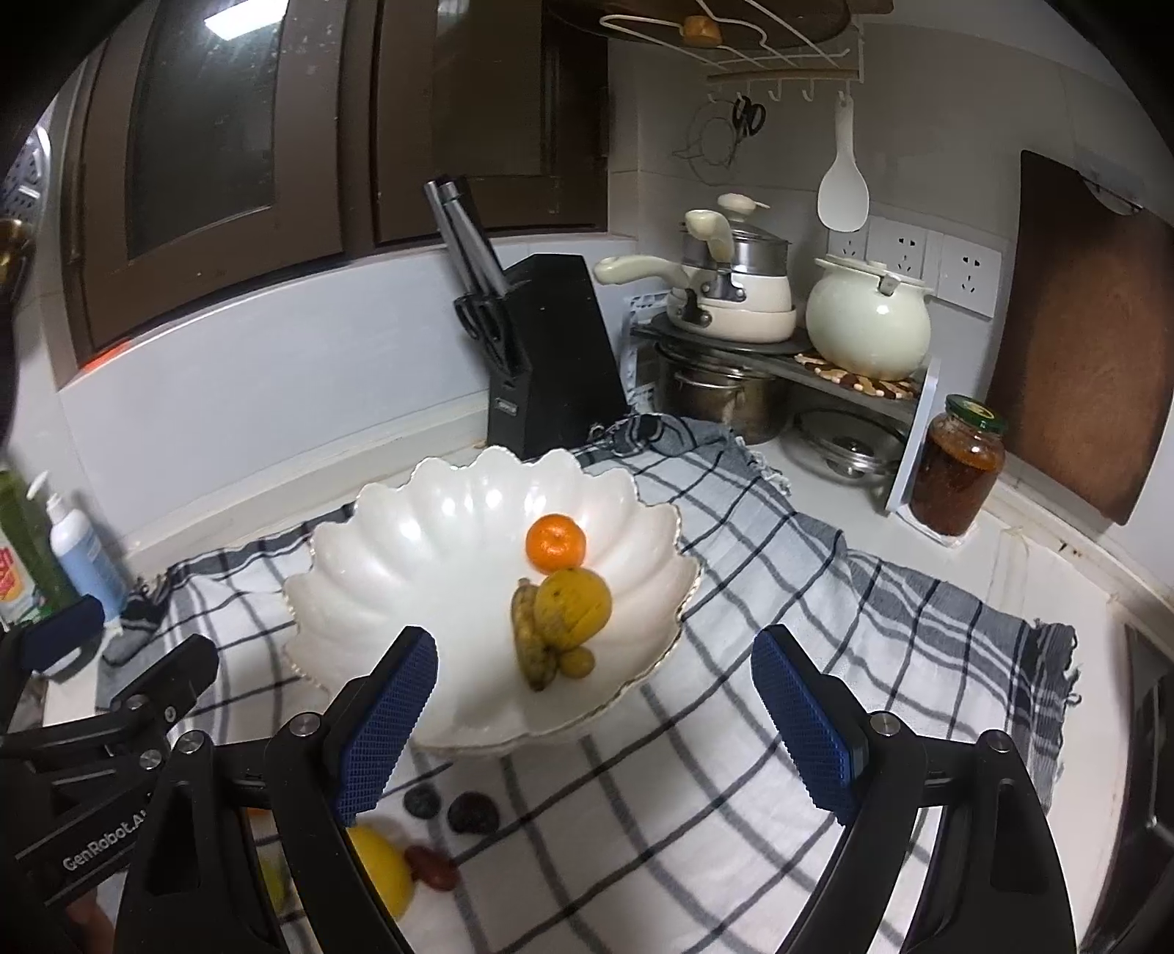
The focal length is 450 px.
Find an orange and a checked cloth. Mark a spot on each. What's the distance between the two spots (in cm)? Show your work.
Orange: pixel (556, 544), depth ≈ 34.8 cm
Checked cloth: pixel (674, 829), depth ≈ 20.2 cm
Offset across the image ≈ 16.7 cm
Depth offset = 34.8 − 20.2 = 14.6 cm
Total distance = √(offset across the image² + depth offset²) = √(16.7² + 14.6²) = 22.2 cm
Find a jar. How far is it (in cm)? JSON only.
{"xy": [963, 455], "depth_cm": 35.4}
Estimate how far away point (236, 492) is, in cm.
39.0
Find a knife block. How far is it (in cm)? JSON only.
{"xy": [569, 389], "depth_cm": 49.0}
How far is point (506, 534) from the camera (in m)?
0.394
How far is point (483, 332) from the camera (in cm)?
44.1
